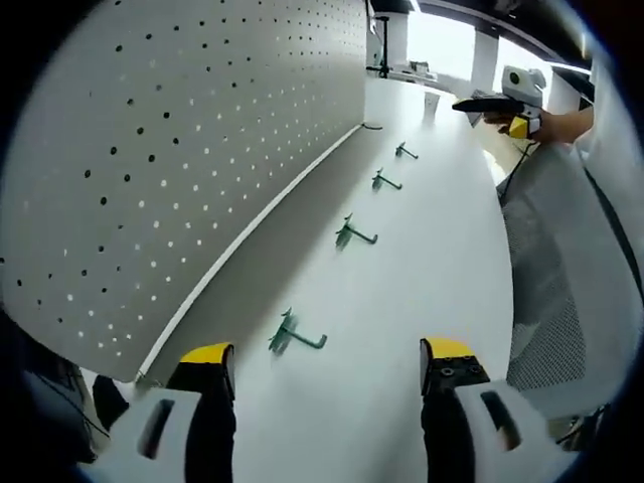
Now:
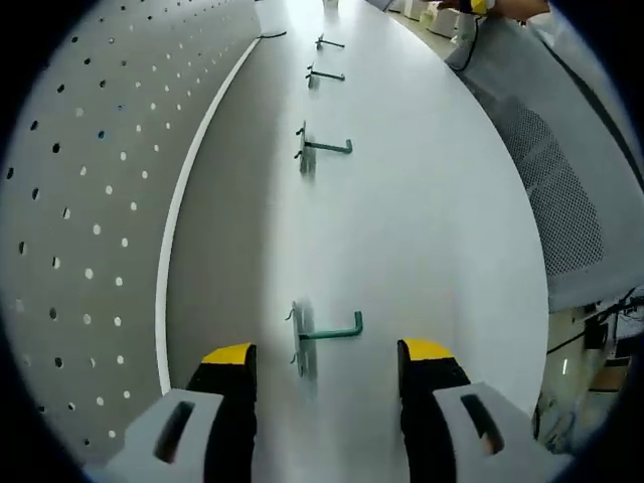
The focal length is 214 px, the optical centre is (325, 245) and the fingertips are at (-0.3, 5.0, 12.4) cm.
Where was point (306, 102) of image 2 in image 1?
[364, 199]
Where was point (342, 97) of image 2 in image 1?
[393, 202]
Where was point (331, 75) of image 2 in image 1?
[391, 183]
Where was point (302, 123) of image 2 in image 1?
[350, 213]
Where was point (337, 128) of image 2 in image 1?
[376, 224]
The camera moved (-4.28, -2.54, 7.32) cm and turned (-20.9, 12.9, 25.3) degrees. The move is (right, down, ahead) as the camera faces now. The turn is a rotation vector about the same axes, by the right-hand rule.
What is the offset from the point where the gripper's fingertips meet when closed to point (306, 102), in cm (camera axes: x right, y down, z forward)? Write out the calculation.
In image 1: (364, 199)
Lens distortion: too large to triangulate
Depth: about 18.4 cm
Right of the camera: about -2.0 cm
Down from the camera: about -14.8 cm
Offset = (right, down, depth) - fingertips = (-2.0, -14.8, 18.4) - (-0.3, 5.0, 12.4) = (-1.7, -19.8, 6.0) cm
Between the fingers? no
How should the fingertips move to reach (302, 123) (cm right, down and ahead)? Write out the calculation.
In image 1: (350, 213)
Lens distortion: too large to triangulate
Depth: about 17.4 cm
Right of the camera: about -2.1 cm
Down from the camera: about -11.4 cm
Offset = (right, down, depth) - fingertips = (-2.1, -11.4, 17.4) - (-0.3, 5.0, 12.4) = (-1.8, -16.4, 5.0) cm
Between the fingers? no
